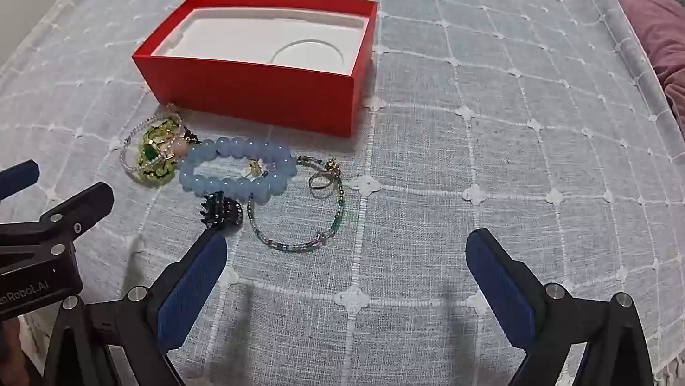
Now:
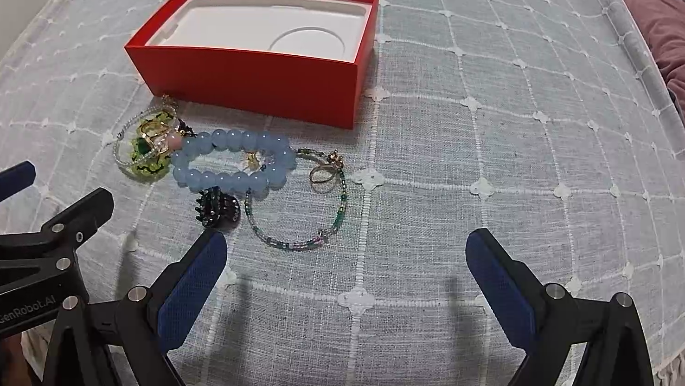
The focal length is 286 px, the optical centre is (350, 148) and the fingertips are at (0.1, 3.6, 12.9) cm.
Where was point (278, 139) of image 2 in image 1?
[279, 147]
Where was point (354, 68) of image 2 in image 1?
[351, 80]
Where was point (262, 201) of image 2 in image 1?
[264, 206]
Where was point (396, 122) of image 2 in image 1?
[392, 131]
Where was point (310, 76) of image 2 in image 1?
[310, 87]
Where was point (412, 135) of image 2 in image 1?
[407, 144]
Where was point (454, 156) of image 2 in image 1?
[447, 164]
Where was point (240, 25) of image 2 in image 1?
[243, 37]
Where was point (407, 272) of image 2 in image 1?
[401, 274]
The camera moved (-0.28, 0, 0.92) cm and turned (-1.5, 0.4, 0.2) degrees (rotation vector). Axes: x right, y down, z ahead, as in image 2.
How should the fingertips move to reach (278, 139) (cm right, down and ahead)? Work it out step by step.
In image 1: (279, 147)
Lens distortion: small
With the camera's turn undone = (279, 147) rotated by (1.5, -0.4, -0.2) degrees = (277, 140)
Parallax in x = 277 − 278 = -1 px, too small to triangulate
Estimated depth ≈ 18.1 cm
Right of the camera = (x − centre x) × depth ÷ focal length = (278 − 350) × 18.1 ÷ 286 = -4.6 cm
Down from the camera = (y − centre y) × depth ÷ focal length = (139 − 148) × 18.1 ÷ 286 = -0.6 cm
Offset = (right, down, depth) − fingertips = (-4.6, -0.6, 18.1) − (0.1, 3.6, 12.9) = (-4.7, -4.2, 5.2) cm
Would closing now pinch that exact spot? no
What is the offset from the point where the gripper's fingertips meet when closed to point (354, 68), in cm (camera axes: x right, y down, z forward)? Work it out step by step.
In image 1: (351, 80)
Lens distortion: small
With the camera's turn undone = (351, 80) rotated by (1.5, -0.4, -0.2) degrees = (349, 72)
Parallax in x = 349 − 354 = -5 px, too small to triangulate
Estimated depth ≈ 14.5 cm
Right of the camera = (x − centre x) × depth ÷ focal length = (354 − 350) × 14.5 ÷ 286 = 0.2 cm
Down from the camera = (y − centre y) × depth ÷ focal length = (68 − 148) × 14.5 ÷ 286 = -4.1 cm
Offset = (right, down, depth) − fingertips = (0.2, -4.1, 14.5) − (0.1, 3.6, 12.9) = (0.1, -7.7, 1.6) cm
Would closing now pinch that exact spot? no
